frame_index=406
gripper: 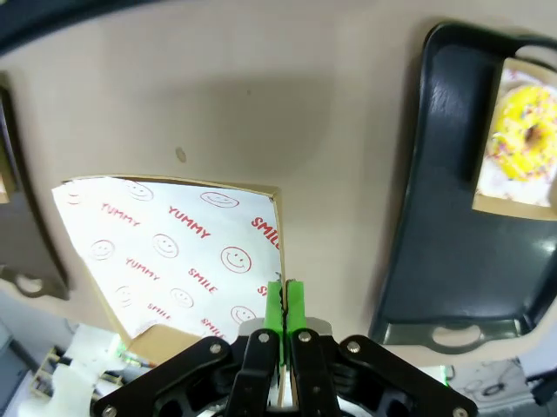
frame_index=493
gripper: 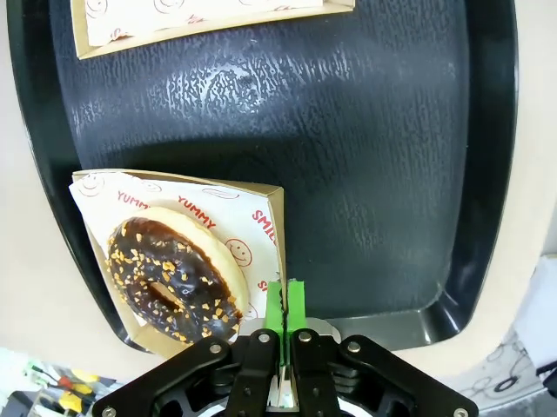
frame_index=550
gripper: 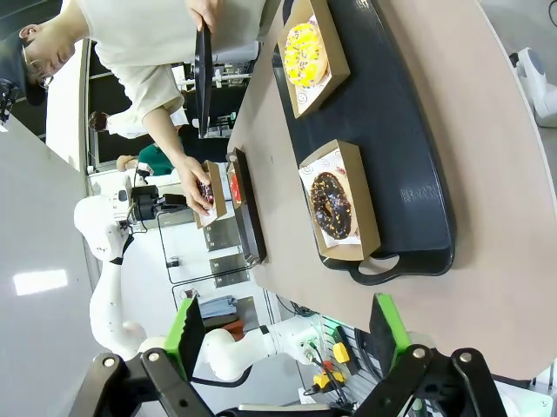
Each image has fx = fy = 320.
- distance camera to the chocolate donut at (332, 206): 40.5 cm.
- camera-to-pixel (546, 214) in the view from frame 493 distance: 18.4 cm.
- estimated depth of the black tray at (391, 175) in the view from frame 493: 17.7 cm.
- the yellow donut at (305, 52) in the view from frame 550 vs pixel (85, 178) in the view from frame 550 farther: Pixel (85, 178) in the view from frame 550.
